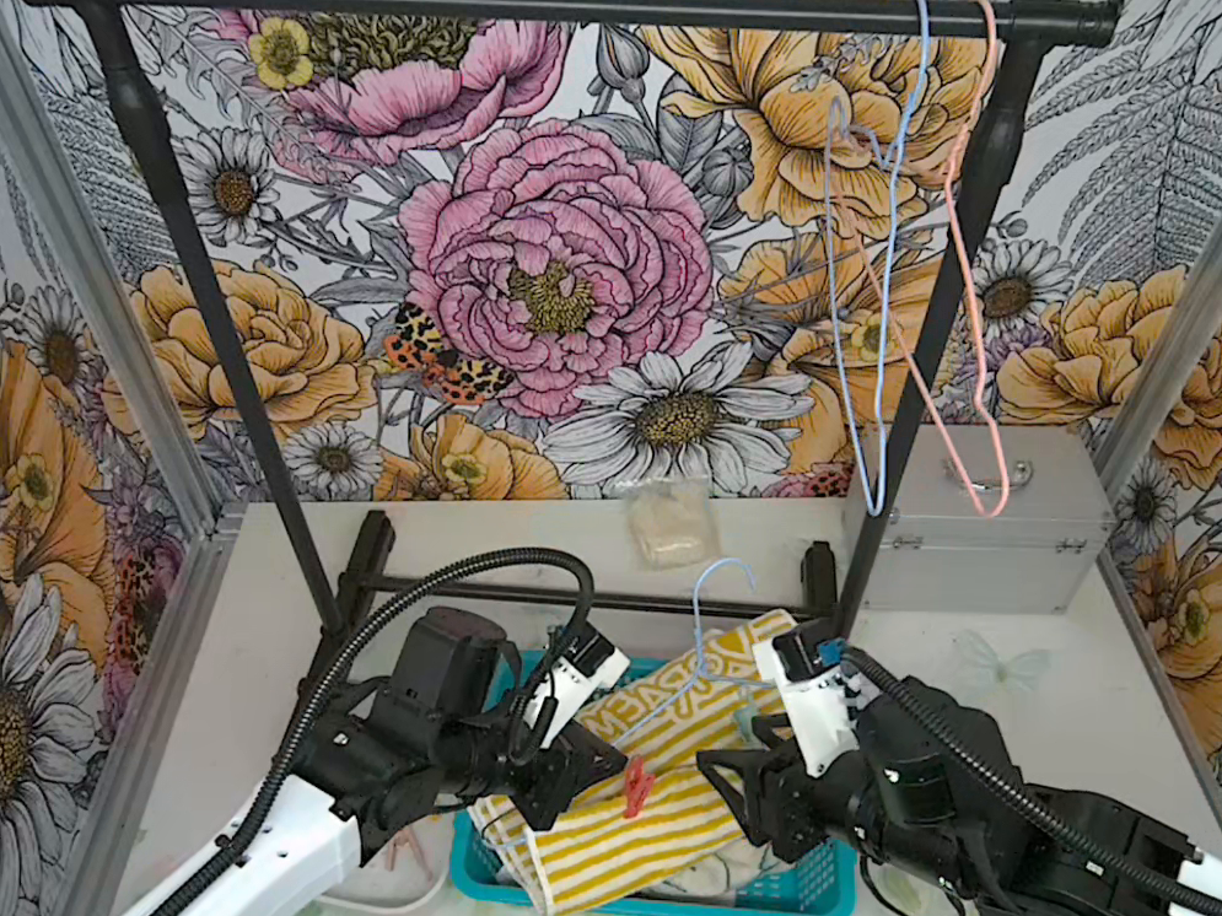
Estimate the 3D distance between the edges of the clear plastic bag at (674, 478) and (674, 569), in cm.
13.6
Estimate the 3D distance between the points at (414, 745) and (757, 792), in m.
0.221
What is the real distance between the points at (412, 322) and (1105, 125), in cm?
74.1
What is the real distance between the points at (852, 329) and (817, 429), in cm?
14.7
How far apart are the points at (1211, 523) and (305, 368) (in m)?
1.055
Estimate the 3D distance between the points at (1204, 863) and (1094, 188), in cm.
75.5
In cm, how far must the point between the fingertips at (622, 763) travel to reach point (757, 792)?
18.5
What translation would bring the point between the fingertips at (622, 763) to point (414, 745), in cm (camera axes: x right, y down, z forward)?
-13.5, -4.0, -15.8
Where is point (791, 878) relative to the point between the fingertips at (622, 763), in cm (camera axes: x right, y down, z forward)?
16.5, 13.8, 14.4
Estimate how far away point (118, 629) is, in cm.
107.6
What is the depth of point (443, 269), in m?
1.010
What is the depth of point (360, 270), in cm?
101.2
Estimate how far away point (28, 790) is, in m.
0.906
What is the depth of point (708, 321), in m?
1.065
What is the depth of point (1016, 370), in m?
1.119
